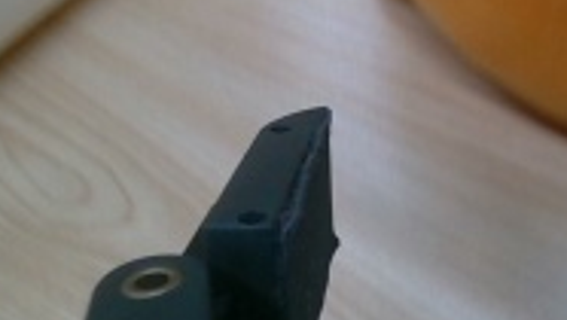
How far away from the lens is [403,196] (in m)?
0.177

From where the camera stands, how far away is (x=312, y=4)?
0.701 ft

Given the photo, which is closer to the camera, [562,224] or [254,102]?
[562,224]

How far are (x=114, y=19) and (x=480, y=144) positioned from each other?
0.402 feet

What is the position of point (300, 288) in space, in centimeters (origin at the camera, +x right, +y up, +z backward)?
(0.2, -1.5, -8.0)

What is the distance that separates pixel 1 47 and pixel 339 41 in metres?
0.098

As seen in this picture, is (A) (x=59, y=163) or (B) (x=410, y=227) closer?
(B) (x=410, y=227)

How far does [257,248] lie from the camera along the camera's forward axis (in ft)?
0.242

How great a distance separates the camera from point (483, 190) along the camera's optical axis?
174 mm

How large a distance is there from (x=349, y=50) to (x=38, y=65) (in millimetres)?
94

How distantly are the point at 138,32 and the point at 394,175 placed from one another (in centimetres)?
9.5

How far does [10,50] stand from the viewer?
8.73 inches

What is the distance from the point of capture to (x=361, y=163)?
0.601 ft

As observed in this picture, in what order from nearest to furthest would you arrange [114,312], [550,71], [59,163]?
[114,312] < [550,71] < [59,163]

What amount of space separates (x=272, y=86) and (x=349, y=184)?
4.0 centimetres

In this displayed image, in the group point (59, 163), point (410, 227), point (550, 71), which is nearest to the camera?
point (550, 71)

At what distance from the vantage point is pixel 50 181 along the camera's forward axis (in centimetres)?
19.6

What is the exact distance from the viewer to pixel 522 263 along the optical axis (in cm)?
16.2

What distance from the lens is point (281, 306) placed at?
75 millimetres

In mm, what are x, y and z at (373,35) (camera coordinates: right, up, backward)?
(28, 39, -204)

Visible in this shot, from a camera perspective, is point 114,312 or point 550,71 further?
point 550,71

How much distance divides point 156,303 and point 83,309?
0.379 feet

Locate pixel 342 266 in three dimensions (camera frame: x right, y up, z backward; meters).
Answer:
(0.016, -0.027, -0.170)
